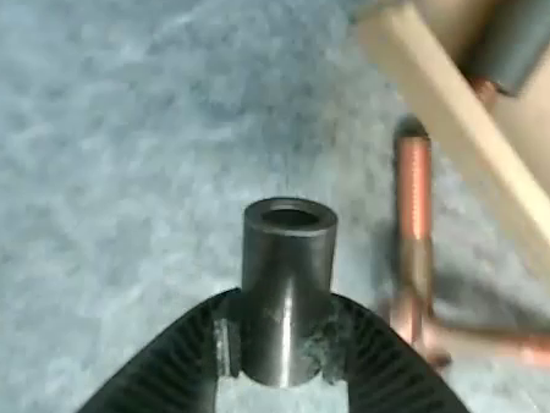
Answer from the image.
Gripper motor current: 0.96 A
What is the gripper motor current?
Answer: 0.96 A
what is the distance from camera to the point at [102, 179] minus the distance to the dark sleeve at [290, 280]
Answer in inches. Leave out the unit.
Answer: 2.0
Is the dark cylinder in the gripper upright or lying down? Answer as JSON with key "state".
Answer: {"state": "upright"}
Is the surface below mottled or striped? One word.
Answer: Mottled
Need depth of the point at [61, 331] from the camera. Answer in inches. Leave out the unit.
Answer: 6.6
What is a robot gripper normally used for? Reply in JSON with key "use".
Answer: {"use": "grasping and holding objects"}
